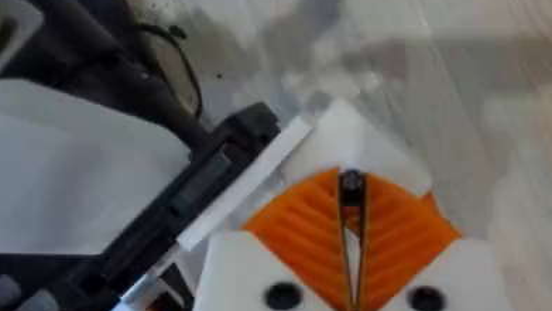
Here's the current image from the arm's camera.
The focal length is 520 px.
The distance from the camera to pixel (x=137, y=19) exceeds that to pixel (x=10, y=105) by 25.7 centimeters.
The picture puts pixel (x=383, y=60) at a depth of 36.7 centimeters.
The camera sees pixel (x=408, y=28) at a depth of 35.9 centimeters.
From where the picture was taken, pixel (x=345, y=85) is about 37.8 centimeters away.
